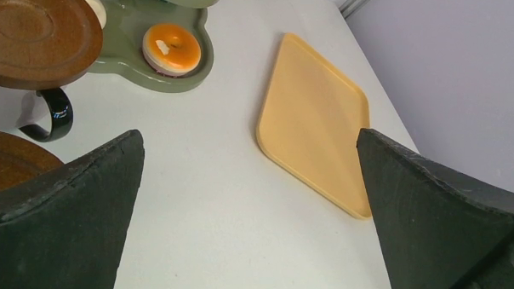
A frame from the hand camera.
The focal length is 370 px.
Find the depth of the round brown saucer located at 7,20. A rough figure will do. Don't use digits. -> twenty-five centimetres
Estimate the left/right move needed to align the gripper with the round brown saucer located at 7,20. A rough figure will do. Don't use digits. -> left: seventeen centimetres
